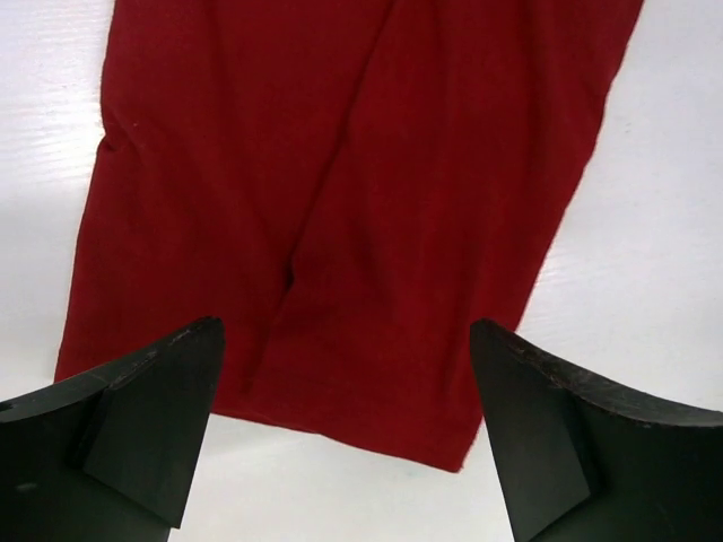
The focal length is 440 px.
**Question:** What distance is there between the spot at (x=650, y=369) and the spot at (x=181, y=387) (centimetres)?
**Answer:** 26.8 cm.

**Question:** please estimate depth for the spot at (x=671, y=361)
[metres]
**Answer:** 0.266 m.

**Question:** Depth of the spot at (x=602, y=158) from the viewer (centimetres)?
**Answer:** 22.4 cm.

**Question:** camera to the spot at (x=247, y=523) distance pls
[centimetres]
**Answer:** 24.2 cm.

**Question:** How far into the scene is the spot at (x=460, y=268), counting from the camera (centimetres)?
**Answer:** 22.1 cm.

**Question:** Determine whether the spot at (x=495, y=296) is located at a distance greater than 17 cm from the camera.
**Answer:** Yes.

